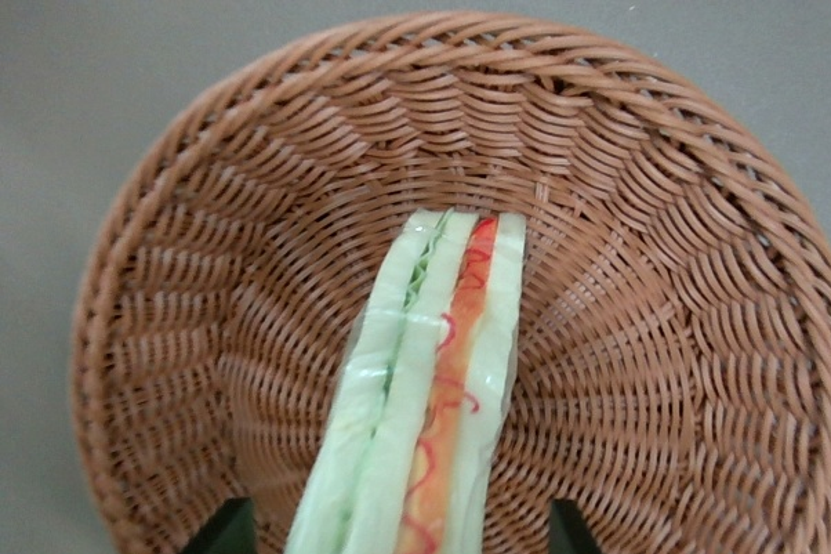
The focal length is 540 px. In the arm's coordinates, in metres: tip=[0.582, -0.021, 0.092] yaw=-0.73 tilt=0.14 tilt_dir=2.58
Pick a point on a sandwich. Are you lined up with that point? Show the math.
Sandwich: pixel (420, 416)
Spot straight below the gripper: (405, 510)
Offset right in the picture ≈ 0.006 m
Offset up in the picture ≈ 0.032 m
Picture right, in the arm's axes = (cos(yaw), sin(yaw)) = (cos(-0.73), sin(-0.73)) = (0.745, -0.667)
Picture up, in the arm's axes = (-sin(yaw), cos(yaw)) = (0.667, 0.745)
Move = offset right · picture right + offset up · picture up = 0.006 · (0.745, -0.667) + 0.032 · (0.667, 0.745) = (0.026, 0.020) m
Goal = tip + move = (0.582, -0.021) + (0.026, 0.020) = (0.608, -0.001) m
Length of the move = √(0.026² + 0.020²) = 0.033 m
Lined up (within 0.02 m)? 0.033 ≥ 0.02, so no
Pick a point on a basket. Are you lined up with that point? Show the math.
Basket: pixel (663, 275)
Spot straight below the gripper: (405, 510)
Offset right in the picture ≈ 0.091 m
Offset up in the picture ≈ 0.066 m
Picture right, in the arm's axes = (cos(yaw), sin(yaw)) = (cos(-0.73), sin(-0.73)) = (0.745, -0.667)
Picture up, in the arm's axes = (-sin(yaw), cos(yaw)) = (0.667, 0.745)
Move = offset right · picture right + offset up · picture up = 0.091 · (0.745, -0.667) + 0.066 · (0.667, 0.745) = (0.112, -0.012) m
Goal = tip + move = (0.582, -0.021) + (0.112, -0.012) = (0.694, -0.033) m
Length of the move = √(0.112² + (-0.012)²) = 0.113 m
Lined up (within 0.02 m)? 0.113 ≥ 0.02, so no
